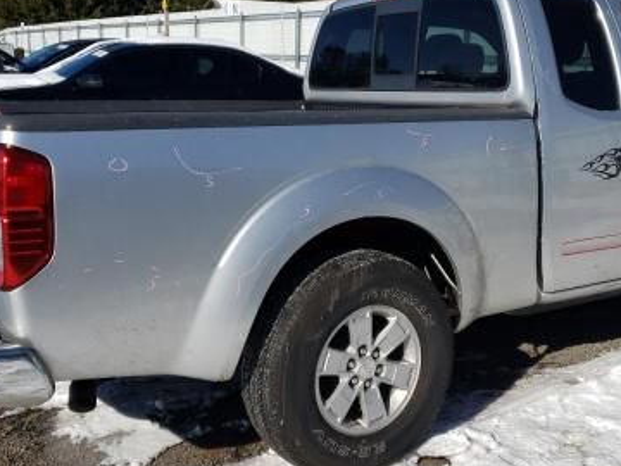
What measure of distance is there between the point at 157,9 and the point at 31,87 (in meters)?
46.0

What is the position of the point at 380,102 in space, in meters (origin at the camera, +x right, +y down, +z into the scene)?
(0.37, -0.68, 4.38)

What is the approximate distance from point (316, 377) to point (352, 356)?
6.9 inches

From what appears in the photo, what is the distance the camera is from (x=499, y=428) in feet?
11.9

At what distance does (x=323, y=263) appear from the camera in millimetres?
3129

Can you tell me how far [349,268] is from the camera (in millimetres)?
3099

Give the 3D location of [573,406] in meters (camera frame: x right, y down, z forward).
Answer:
(1.21, 0.80, 3.82)

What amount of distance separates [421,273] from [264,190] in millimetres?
782

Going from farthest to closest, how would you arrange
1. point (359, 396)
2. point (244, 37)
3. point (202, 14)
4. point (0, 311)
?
1. point (202, 14)
2. point (244, 37)
3. point (359, 396)
4. point (0, 311)

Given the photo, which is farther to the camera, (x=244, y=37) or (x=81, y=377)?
(x=244, y=37)

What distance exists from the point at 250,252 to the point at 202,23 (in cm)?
2222

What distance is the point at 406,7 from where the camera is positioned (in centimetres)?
428

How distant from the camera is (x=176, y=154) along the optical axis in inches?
107

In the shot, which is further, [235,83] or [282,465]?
[235,83]

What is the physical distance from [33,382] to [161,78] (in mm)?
8015

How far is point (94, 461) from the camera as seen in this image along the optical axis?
11.5 feet

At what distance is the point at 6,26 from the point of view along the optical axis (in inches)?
1988

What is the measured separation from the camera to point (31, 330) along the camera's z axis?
2.66 m

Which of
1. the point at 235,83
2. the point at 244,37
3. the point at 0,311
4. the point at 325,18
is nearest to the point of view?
the point at 0,311

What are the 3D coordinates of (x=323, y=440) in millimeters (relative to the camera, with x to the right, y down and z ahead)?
(50, 760, 3113)

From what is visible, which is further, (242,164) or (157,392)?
(157,392)

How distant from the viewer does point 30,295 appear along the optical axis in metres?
2.63

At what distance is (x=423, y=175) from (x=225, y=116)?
32.9 inches
